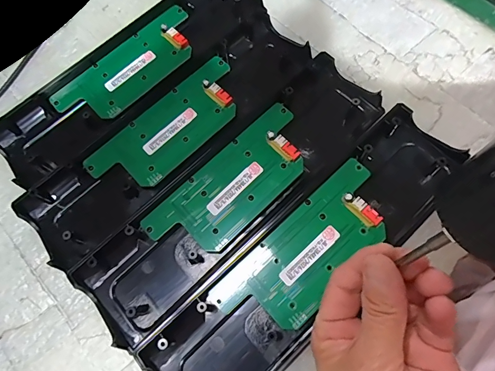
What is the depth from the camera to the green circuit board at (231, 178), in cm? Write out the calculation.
Edges: (150, 238), (293, 114)
Real span across the line of sight: about 13.6 cm
Span in pixels = sqrt((293 - 150)^2 + (238 - 114)^2) = 189 px
Focal length: about 360 px
Depth = focal length * real span / span in pixels = 360 * 13.6 / 189 = 25.9 cm
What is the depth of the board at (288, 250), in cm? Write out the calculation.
Edges: (224, 312), (370, 172)
Real span across the line of sight: about 13.4 cm
Span in pixels = sqrt((370 - 224)^2 + (312 - 172)^2) = 202 px
Depth = focal length * real span / span in pixels = 360 * 13.4 / 202 = 23.9 cm
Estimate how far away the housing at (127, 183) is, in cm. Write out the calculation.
Edges: (39, 235), (270, 18)
Real span across the line of sight: about 25.3 cm
Span in pixels = sqrt((270 - 39)^2 + (235 - 18)^2) = 317 px
Depth = focal length * real span / span in pixels = 360 * 25.3 / 317 = 28.7 cm
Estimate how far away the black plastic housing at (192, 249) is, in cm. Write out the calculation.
Edges: (83, 292), (341, 75)
Real span across the line of sight: about 25.0 cm
Span in pixels = sqrt((341 - 83)^2 + (292 - 75)^2) = 337 px
Depth = focal length * real span / span in pixels = 360 * 25.0 / 337 = 26.7 cm
